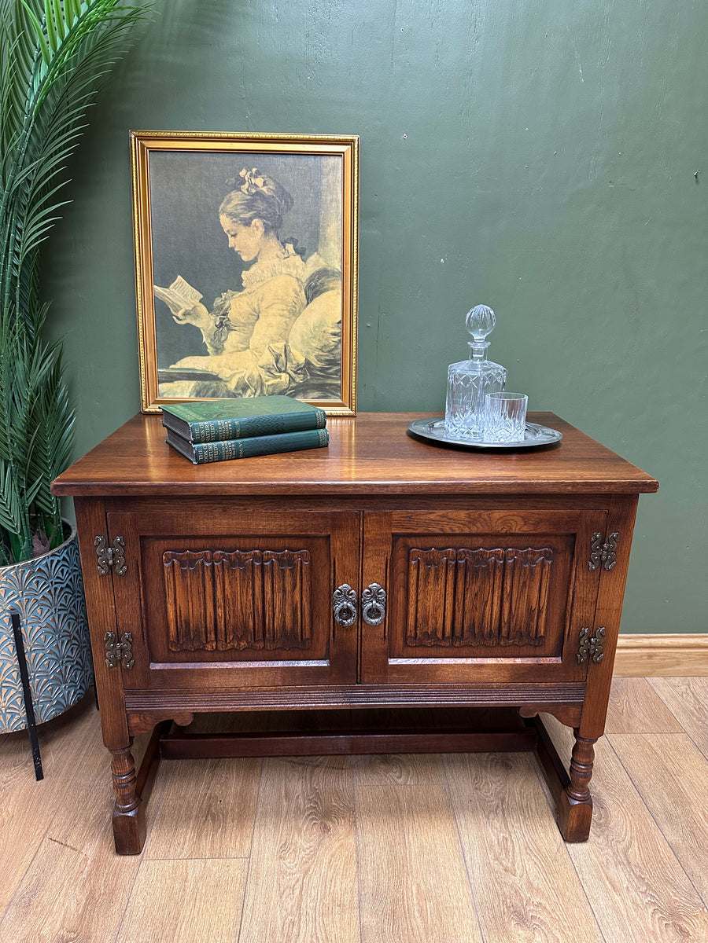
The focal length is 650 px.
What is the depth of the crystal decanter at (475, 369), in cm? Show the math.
Endpoints: (482, 304), (472, 439)
Actual size ~ 33.4 cm
Apparent size = sqrt((482 - 472)**2 + (439 - 304)**2) = 135 px
Distance = focal length * actual size / apparent size = 650 * 33.4 / 135 = 160.8 cm
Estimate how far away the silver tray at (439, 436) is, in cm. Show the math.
Endpoints: (407, 431), (561, 439)
Actual size ~ 37.2 cm
Apparent size = sqrt((561 - 407)**2 + (439 - 431)**2) = 154 px
Distance = focal length * actual size / apparent size = 650 * 37.2 / 154 = 157.0 cm
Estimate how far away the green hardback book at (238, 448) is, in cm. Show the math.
Endpoints: (167, 443), (328, 443)
Actual size ~ 35.6 cm
Apparent size = 328 - 167 = 161 px
Distance = focal length * actual size / apparent size = 650 * 35.6 / 161 = 143.7 cm
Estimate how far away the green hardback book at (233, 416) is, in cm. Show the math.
Endpoints: (167, 425), (323, 410)
Actual size ~ 35.1 cm
Apparent size = sqrt((323 - 167)**2 + (425 - 410)**2) = 157 px
Distance = focal length * actual size / apparent size = 650 * 35.1 / 157 = 145.3 cm
